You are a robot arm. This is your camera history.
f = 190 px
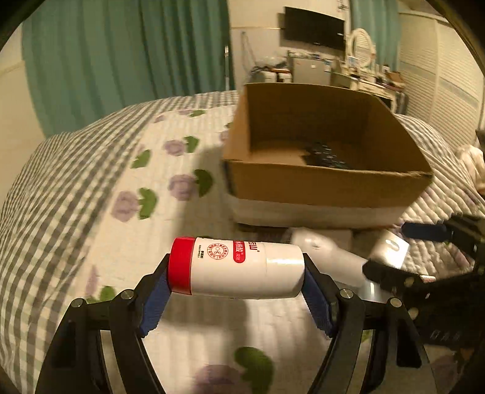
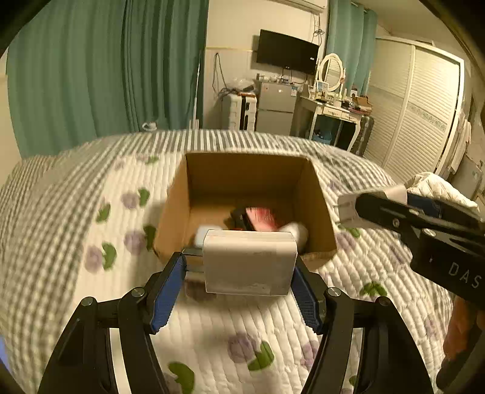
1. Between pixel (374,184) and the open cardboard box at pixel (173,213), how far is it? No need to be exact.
44 centimeters
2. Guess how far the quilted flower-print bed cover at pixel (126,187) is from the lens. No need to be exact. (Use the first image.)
That's 22 centimeters.
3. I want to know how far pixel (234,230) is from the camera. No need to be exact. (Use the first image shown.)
Roughly 22 centimeters from the viewpoint.
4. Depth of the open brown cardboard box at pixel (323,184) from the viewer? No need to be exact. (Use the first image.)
14 centimeters, roughly.
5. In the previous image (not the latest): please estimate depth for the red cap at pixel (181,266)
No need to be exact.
The camera is 9 centimeters from the red cap at pixel (181,266).
